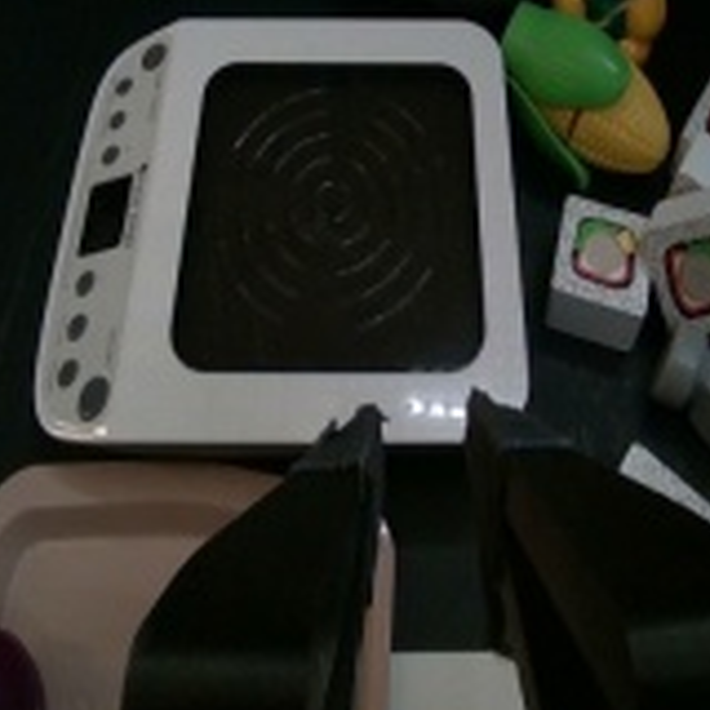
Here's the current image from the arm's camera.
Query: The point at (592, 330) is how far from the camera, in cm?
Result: 29.8 centimeters or so.
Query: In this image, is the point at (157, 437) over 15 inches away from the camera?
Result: No
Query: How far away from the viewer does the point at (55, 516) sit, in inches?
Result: 10.7 inches or so.
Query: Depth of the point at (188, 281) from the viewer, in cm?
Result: Maybe 27.5 centimeters.
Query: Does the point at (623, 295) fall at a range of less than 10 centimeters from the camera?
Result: No
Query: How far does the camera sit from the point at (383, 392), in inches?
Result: Its depth is about 10.1 inches.
